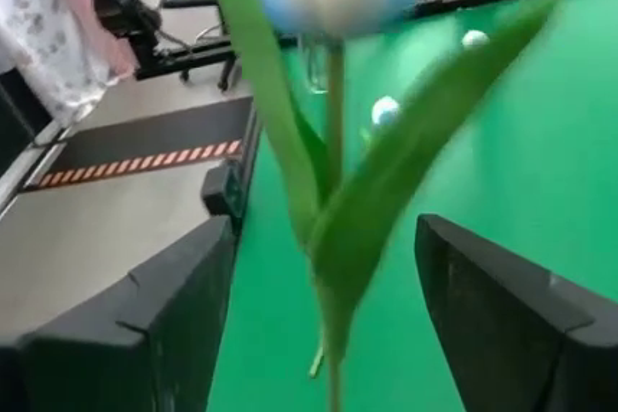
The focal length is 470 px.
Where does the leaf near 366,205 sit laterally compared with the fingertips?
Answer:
Right: 0.8 centimeters
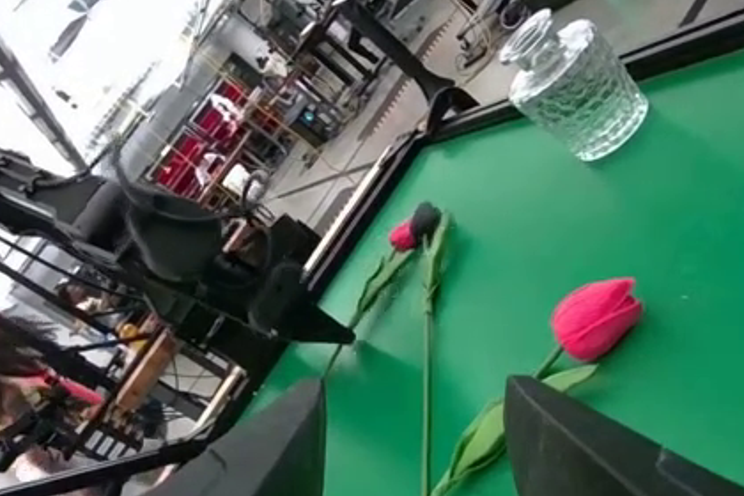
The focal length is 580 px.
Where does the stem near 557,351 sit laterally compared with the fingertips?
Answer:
Right: 10.1 centimeters
